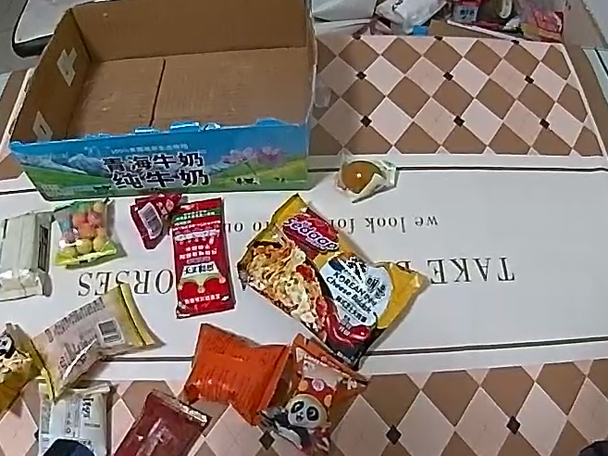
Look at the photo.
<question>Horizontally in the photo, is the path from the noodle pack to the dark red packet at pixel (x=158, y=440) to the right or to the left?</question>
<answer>Left.</answer>
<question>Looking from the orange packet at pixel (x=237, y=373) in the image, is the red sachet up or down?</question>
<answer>Up.</answer>
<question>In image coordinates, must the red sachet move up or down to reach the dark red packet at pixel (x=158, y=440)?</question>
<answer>Down.</answer>
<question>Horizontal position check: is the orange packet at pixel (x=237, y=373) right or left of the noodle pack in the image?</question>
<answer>Left.</answer>
